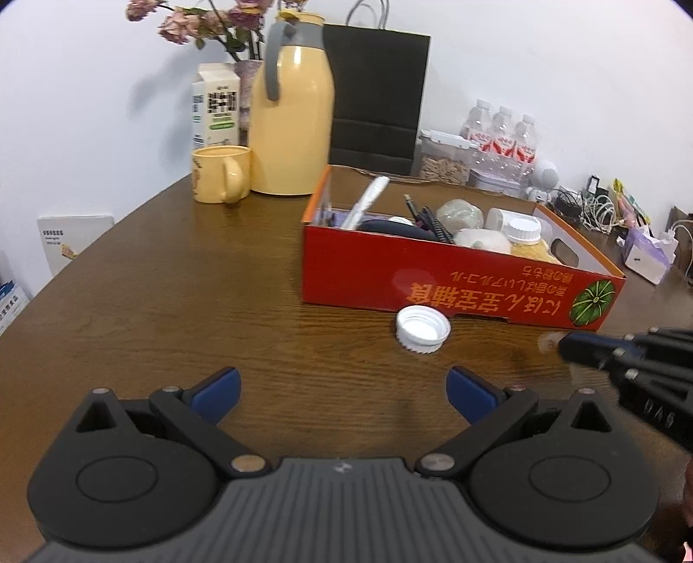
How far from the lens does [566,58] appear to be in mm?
513

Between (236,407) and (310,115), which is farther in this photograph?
(310,115)

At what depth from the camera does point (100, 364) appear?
18.1 centimetres

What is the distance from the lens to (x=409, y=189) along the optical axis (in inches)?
16.87

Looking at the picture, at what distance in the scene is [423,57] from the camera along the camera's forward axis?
1.567ft

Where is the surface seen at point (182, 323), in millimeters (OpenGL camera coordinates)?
(-127, -27, -231)

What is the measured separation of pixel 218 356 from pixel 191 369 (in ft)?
0.071

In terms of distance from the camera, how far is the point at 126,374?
0.180m

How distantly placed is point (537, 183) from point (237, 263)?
0.724 metres

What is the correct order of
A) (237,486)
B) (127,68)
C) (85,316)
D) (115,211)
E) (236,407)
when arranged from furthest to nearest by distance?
(115,211) → (127,68) → (85,316) → (236,407) → (237,486)

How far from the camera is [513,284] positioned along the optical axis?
9.70 inches

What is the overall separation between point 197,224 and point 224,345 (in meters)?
0.235

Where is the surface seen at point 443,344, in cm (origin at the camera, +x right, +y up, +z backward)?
(7.8, -4.3, -24.4)

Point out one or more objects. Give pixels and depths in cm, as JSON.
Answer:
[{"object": "white cap", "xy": [422, 328], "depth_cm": 23.2}, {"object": "yellow mug", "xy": [220, 179], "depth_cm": 42.7}, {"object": "yellow jug", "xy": [292, 117], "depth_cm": 43.4}]

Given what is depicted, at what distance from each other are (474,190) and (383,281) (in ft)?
0.884

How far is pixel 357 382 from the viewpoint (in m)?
0.206

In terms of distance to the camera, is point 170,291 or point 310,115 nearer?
point 170,291

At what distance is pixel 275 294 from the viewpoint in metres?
0.277
